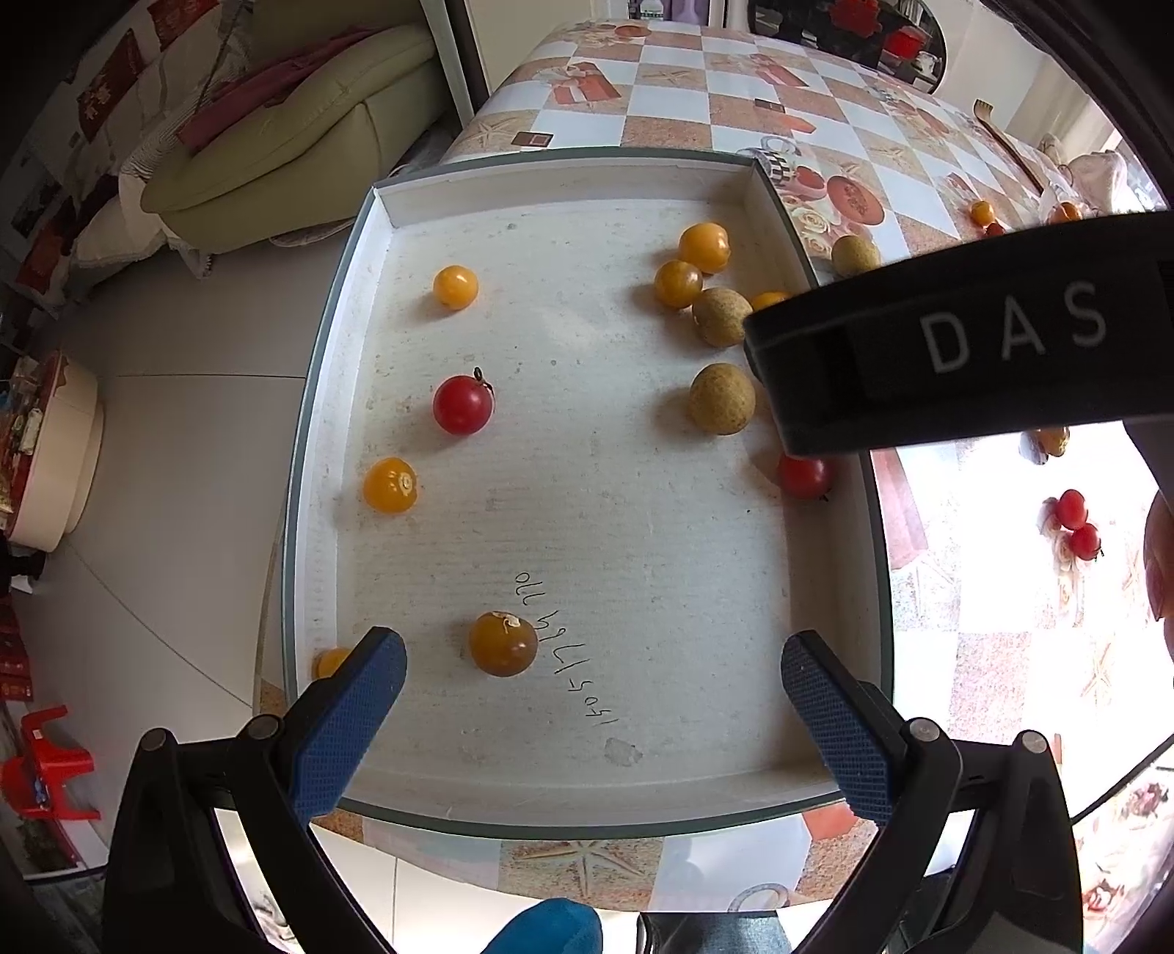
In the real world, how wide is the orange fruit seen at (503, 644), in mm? 23 mm
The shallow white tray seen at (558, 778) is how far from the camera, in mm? I'd say 144 mm.
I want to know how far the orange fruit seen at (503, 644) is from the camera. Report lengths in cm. 13.7 cm from the camera.
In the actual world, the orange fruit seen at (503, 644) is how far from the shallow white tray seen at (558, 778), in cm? Somewhere around 5.9 cm.
